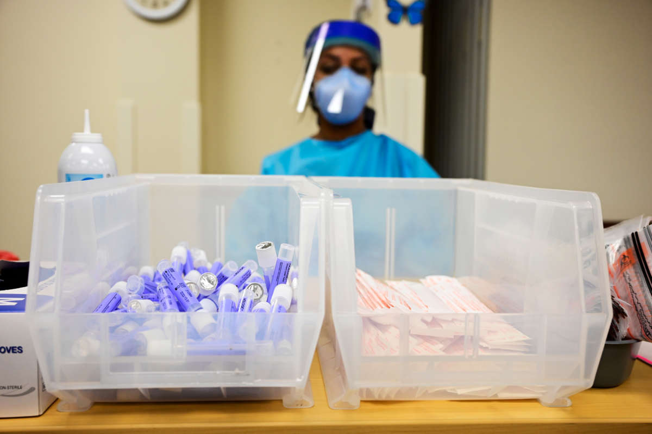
Prompt: Give me the depth of the healthcare worker. Round it.
Response: 162 centimetres

Prompt: Give me the range from the camera to the white hand sanitizer bottle. Round it.
Response: 96 centimetres

Prompt: Camera distance of the point at column 549, row 295? Round it.
Response: 87 centimetres

